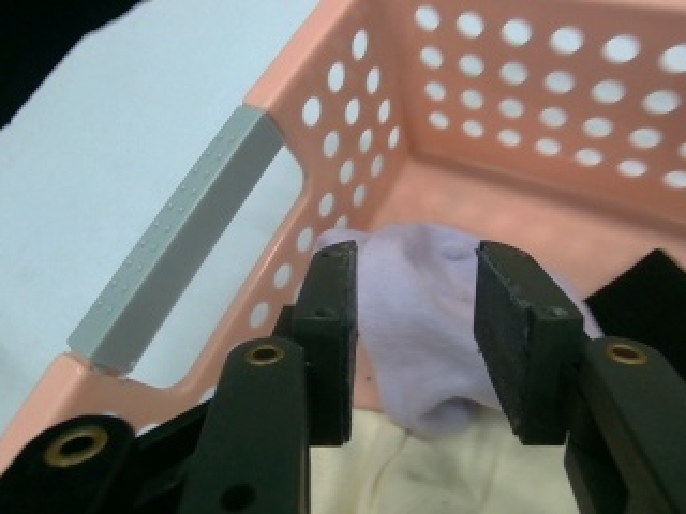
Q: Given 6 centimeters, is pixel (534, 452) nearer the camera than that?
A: No.
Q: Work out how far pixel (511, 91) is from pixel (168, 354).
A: 17 centimeters.
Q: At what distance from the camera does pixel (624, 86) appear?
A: 13 centimeters.
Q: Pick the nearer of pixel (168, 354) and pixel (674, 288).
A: Pixel (674, 288).
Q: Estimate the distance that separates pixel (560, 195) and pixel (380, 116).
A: 8 centimeters.
